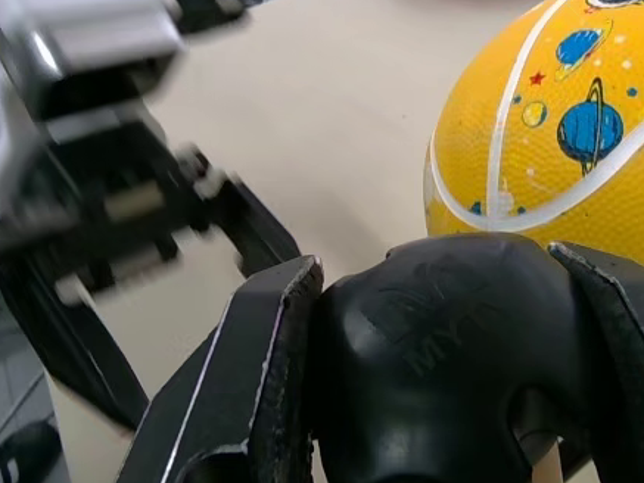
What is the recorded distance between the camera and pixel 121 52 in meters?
0.173

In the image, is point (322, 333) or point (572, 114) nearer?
point (322, 333)

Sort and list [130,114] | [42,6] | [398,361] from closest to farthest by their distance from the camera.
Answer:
[398,361] < [42,6] < [130,114]

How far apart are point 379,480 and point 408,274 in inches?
1.07

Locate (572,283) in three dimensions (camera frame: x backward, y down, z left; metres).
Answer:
(-0.078, 0.006, -0.035)

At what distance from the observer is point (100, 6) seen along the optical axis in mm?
170

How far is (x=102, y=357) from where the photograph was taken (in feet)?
0.599

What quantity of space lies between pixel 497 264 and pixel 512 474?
27 mm

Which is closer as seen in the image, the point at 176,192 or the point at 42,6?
the point at 42,6

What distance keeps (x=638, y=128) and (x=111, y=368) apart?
0.176 metres

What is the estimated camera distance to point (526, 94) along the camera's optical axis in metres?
0.189

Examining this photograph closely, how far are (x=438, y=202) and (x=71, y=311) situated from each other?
0.445 ft

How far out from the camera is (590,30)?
18.5 centimetres

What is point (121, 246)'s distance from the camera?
0.209 m

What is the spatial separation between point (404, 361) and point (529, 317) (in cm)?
1.7

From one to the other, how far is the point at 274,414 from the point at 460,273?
0.030 m

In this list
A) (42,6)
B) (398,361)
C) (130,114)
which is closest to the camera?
(398,361)

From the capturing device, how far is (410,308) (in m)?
0.075

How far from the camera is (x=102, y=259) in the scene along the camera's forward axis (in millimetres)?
207

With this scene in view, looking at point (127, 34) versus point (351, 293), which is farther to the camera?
point (127, 34)

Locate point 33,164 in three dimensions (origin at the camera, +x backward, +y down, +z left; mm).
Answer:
(-198, -25, 94)

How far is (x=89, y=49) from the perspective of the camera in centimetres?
16.8

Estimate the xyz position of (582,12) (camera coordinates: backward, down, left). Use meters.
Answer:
(-0.192, -0.080, -0.091)
